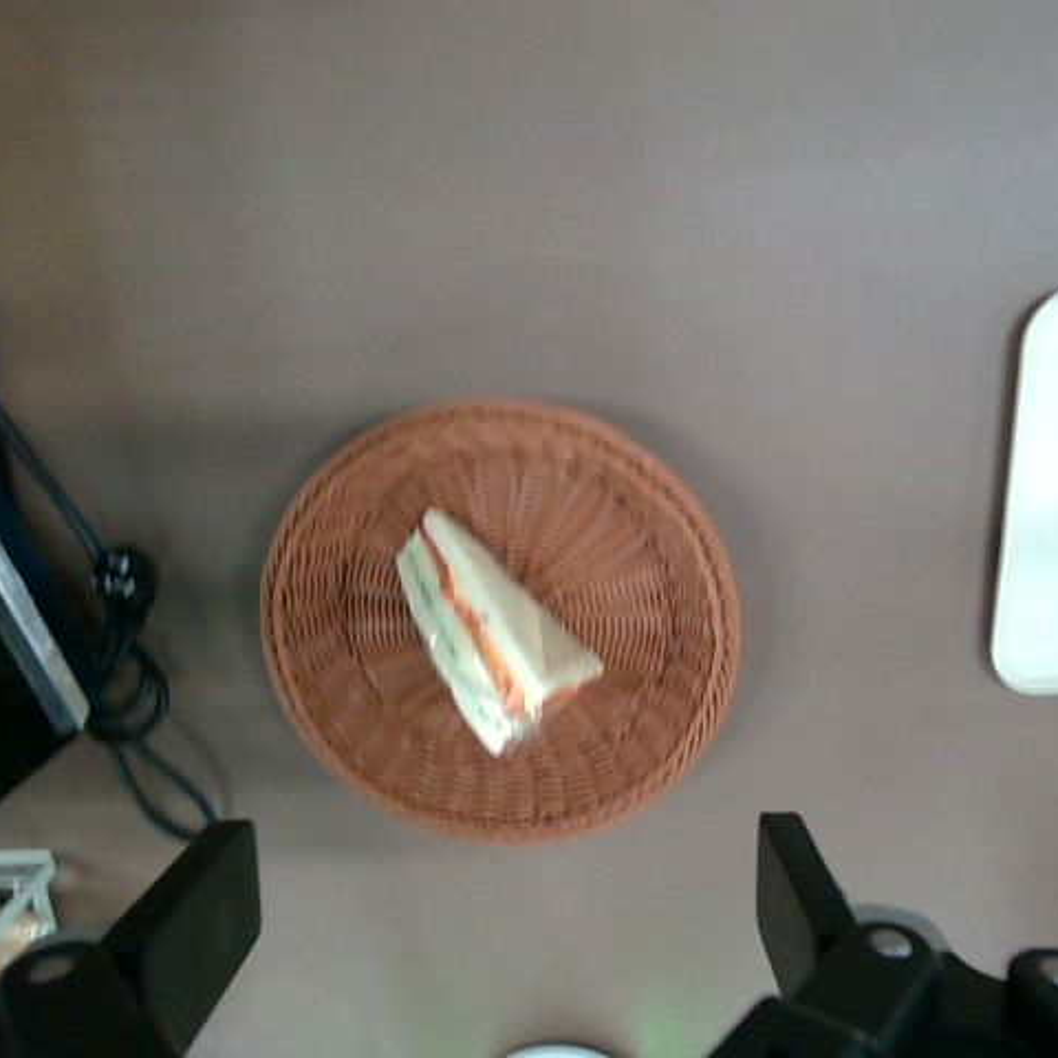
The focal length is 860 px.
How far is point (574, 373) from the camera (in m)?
0.528
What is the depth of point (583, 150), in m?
0.490
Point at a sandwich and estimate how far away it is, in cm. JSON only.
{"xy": [483, 631], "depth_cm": 47.3}
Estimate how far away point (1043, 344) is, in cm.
51.7
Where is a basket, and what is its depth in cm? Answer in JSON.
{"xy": [351, 706], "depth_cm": 56.5}
